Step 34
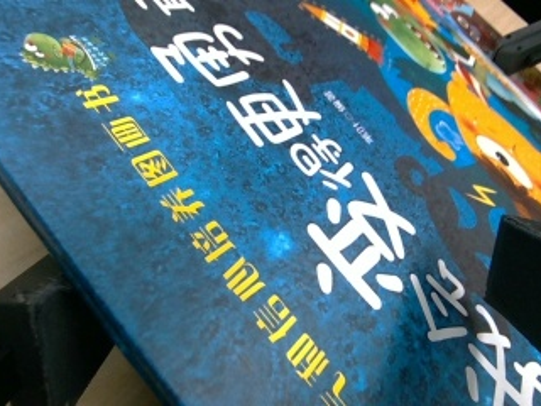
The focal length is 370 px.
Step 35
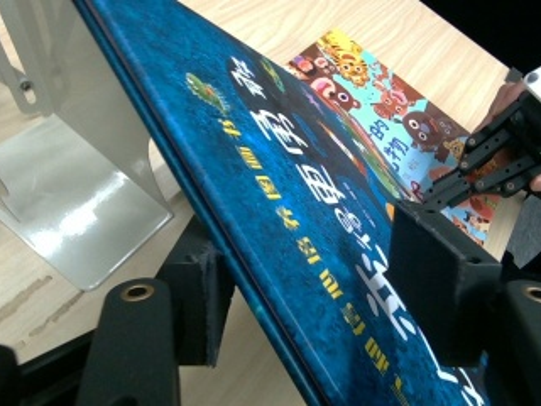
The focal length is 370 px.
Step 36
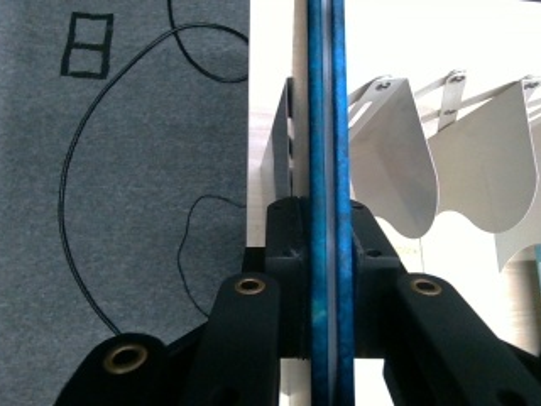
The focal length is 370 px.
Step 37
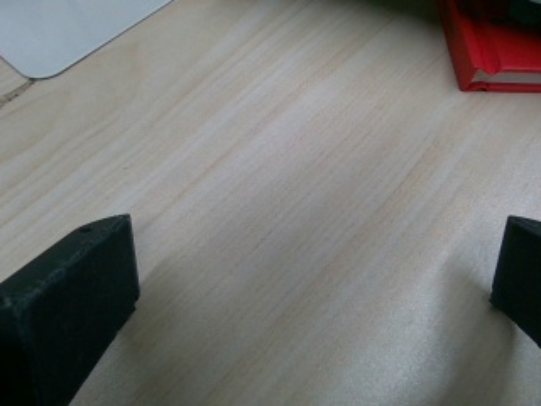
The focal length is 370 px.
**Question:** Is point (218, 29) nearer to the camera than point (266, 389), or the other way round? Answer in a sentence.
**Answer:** Point (266, 389) sits closer.

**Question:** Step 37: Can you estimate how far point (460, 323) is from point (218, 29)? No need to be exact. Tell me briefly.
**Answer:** About 13 cm.

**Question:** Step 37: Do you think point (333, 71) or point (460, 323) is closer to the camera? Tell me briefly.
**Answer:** Point (460, 323), by the look of it.

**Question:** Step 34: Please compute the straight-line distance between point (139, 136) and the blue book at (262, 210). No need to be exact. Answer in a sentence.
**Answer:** I get 3 cm.

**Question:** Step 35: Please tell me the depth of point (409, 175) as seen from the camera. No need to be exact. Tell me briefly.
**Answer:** Maybe 35 cm.

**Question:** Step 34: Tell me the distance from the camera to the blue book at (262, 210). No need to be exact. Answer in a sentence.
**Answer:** Its depth is about 8 cm.

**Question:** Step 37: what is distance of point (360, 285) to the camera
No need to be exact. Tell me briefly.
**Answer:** About 10 cm.

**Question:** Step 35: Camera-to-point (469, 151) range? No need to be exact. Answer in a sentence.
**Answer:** The depth is 32 cm.

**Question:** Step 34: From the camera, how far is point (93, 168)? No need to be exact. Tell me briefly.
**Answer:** Close to 7 cm.

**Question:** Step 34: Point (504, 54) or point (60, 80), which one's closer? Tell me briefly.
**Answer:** Point (60, 80), by the look of it.

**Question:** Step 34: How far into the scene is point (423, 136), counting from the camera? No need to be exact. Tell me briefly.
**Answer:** 13 cm.

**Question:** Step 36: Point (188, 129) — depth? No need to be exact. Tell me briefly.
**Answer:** Around 103 cm.

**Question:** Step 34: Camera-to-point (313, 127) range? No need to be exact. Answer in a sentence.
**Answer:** I'd estimate 10 cm.

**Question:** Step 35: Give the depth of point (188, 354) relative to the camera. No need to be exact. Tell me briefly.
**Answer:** Roughly 8 cm.

